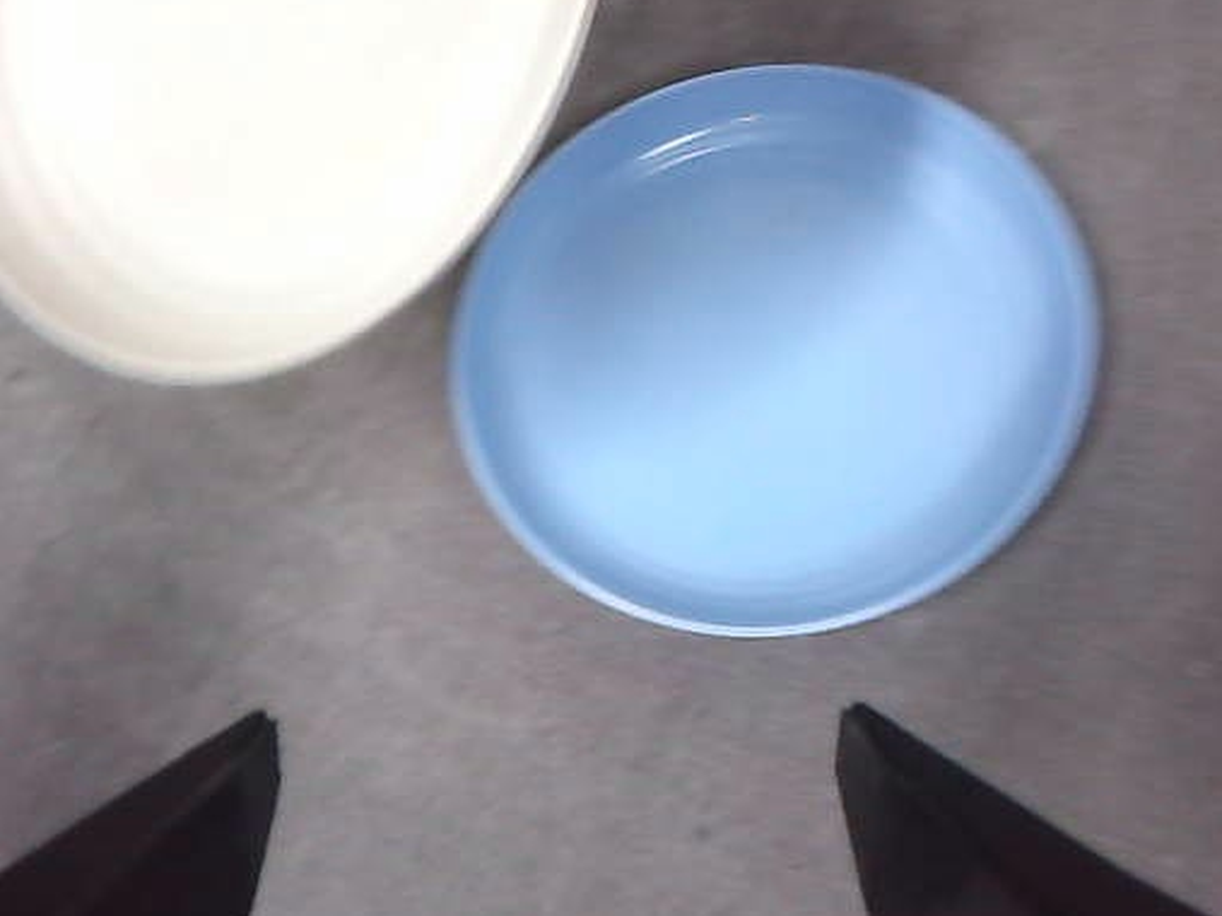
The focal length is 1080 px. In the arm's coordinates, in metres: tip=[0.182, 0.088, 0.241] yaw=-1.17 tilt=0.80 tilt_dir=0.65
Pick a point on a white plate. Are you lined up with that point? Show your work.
White plate: pixel (213, 131)
Going straight down, the gripper lands at: (737, 871)
Gap right in the image ≈ -0.117 m
Gap up in the image ≈ 0.179 m
Image right, in the arm's axes = (cos(yaw), sin(yaw)) = (cos(-1.17), sin(-1.17)) = (0.390, -0.921)
Image up, in the arm's axes = (-sin(yaw), cos(yaw)) = (0.921, 0.390)
Move = gap right × image right + gap up × image up = -0.117 × (0.390, -0.921) + 0.179 × (0.921, 0.390) = (0.119, 0.178) m
Target = tip + move = (0.182, 0.088) + (0.119, 0.178) = (0.301, 0.266) m
Length of the move = √(0.119² + 0.178²) = 0.214 m
Lined up (within 0.02 m)? 0.214 ≥ 0.02, so no
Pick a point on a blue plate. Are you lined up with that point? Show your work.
Blue plate: pixel (774, 348)
Going straight down, the gripper lands at: (737, 871)
Gap right in the image ≈ 0.023 m
Gap up in the image ≈ 0.166 m
Image right, in the arm's axes = (cos(yaw), sin(yaw)) = (cos(-1.17), sin(-1.17)) = (0.390, -0.921)
Image up, in the arm's axes = (-sin(yaw), cos(yaw)) = (0.921, 0.390)
Move = gap right × image right + gap up × image up = 0.023 × (0.390, -0.921) + 0.166 × (0.921, 0.390) = (0.162, 0.044) m
Target = tip + move = (0.182, 0.088) + (0.162, 0.044) = (0.344, 0.132) m
Length of the move = √(0.162² + 0.044²) = 0.168 m
Lined up (within 0.02 m)? 0.168 ≥ 0.02, so no
